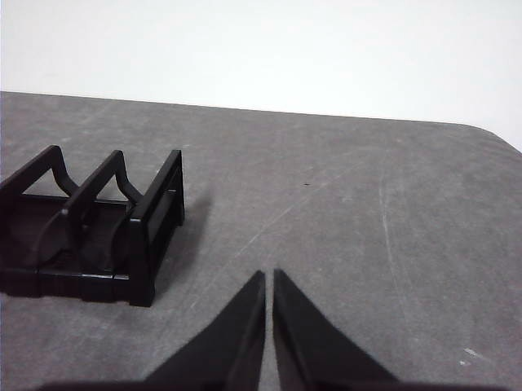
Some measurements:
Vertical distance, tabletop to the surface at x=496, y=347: 0 cm.
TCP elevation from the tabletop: 13 cm.
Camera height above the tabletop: 22 cm.
